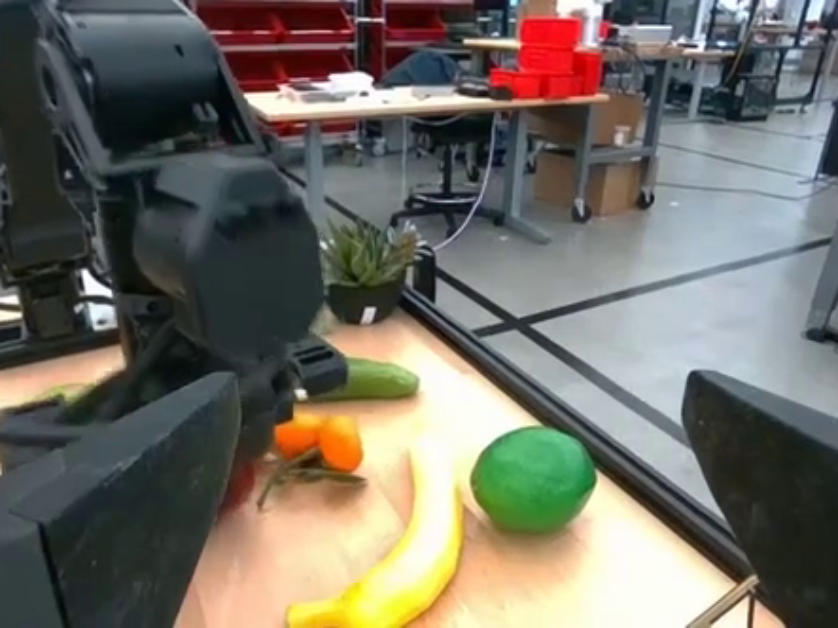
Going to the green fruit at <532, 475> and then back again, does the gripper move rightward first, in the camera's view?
yes
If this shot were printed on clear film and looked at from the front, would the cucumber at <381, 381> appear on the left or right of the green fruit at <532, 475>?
left
